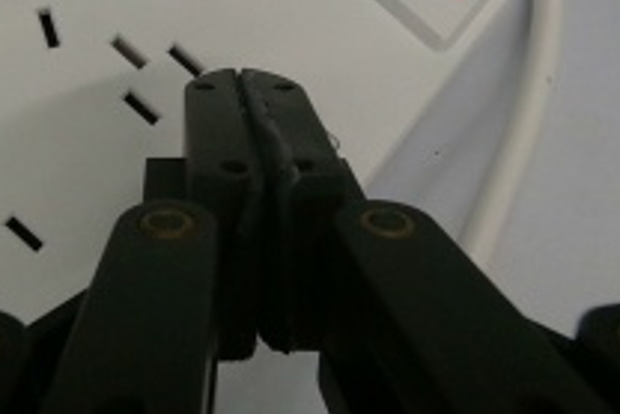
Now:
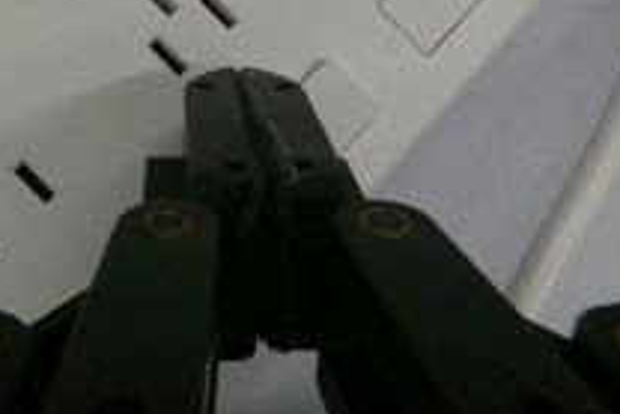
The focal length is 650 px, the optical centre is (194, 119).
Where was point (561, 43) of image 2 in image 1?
[420, 191]
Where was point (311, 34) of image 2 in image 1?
hidden
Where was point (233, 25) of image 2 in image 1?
[41, 247]
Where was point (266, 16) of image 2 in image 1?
[75, 234]
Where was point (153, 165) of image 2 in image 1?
on the gripper
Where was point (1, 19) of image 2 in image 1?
out of view
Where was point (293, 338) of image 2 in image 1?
on the gripper
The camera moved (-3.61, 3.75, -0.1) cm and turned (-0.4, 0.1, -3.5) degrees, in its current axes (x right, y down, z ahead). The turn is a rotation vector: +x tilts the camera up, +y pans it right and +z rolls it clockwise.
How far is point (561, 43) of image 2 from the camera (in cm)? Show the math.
In image 1: (420, 191)
Lens distortion: small
With the camera's turn undone = (420, 191) rotated by (0.4, -0.1, 3.5) degrees = (414, 200)
Shift in y = 200 - 43 = 157 px
Pixels from centre = 200 - 119 = 81 px
Depth = (focal length * move down - pixels from centre * move ahead) / shift = (650 * 3.75 - 81 * (-0.1)) / 157 = (2437.5 - (-8.1)) / 157 = 2445.6 / 157 = 15.6 cm
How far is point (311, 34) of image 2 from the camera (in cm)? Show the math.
In image 1: hidden, so can't triangulate
Estimated depth: about 11.9 cm
